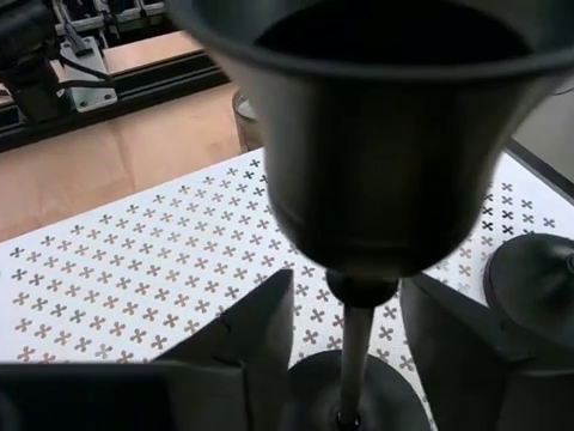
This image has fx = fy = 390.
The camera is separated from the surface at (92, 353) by 0.18m.
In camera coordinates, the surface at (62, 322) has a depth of 0.20m.
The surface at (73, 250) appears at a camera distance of 0.22m.
